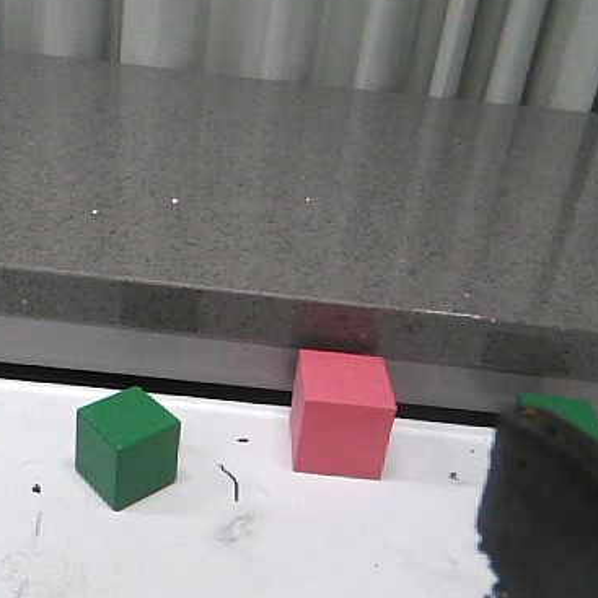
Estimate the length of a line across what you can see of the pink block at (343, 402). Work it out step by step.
True size ≈ 8.3 cm
Endpoints: (336, 475), (349, 353)
Size in the image = √((349 - 336)² + (475 - 353)²) = 123 px
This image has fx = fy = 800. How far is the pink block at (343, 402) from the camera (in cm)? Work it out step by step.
Distance = focal length × true size / size in the image = 800 × 8.3 / 123 = 54.0 cm
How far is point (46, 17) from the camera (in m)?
1.107
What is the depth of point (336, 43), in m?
1.129
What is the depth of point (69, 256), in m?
0.586
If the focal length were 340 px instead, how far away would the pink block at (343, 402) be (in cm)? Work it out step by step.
Distance = focal length × true size / size in the image = 340 × 8.3 / 123 = 22.9 cm
